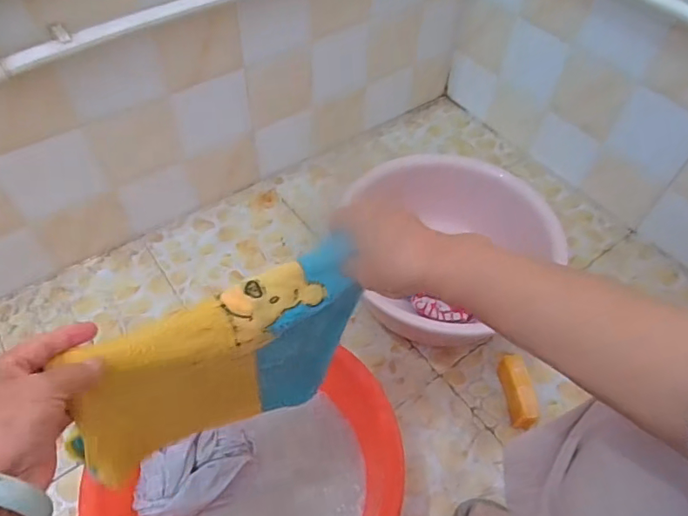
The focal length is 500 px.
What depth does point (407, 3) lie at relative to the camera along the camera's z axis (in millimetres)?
1043

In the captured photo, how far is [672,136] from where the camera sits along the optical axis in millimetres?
888

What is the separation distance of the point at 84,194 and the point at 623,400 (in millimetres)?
892

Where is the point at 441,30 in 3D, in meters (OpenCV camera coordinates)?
(0.220, -0.515, 1.131)

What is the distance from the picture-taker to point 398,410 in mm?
822

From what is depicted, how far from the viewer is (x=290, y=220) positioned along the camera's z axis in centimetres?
108.5

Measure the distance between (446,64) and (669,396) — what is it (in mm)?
1096

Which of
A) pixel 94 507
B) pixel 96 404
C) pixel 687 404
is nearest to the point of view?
pixel 687 404

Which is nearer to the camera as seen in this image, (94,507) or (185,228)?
(94,507)

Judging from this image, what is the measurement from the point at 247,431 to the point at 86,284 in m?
0.455

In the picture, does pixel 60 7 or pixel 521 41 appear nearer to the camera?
pixel 60 7

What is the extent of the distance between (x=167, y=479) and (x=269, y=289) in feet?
1.293

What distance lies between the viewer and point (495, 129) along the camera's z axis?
3.999ft

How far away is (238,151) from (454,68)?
0.573 metres

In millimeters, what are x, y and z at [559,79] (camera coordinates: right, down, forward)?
(445, -367, 1029)

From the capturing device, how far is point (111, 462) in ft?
1.523

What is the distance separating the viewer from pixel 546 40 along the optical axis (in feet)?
3.300

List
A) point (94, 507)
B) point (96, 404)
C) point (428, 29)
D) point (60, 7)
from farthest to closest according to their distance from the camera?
point (428, 29)
point (60, 7)
point (94, 507)
point (96, 404)

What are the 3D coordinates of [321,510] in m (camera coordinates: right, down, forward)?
(-0.031, 0.357, 0.705)

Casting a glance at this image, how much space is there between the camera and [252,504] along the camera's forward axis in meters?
0.699

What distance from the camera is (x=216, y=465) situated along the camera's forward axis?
712mm

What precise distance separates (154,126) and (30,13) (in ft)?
0.802

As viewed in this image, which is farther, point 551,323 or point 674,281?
point 674,281
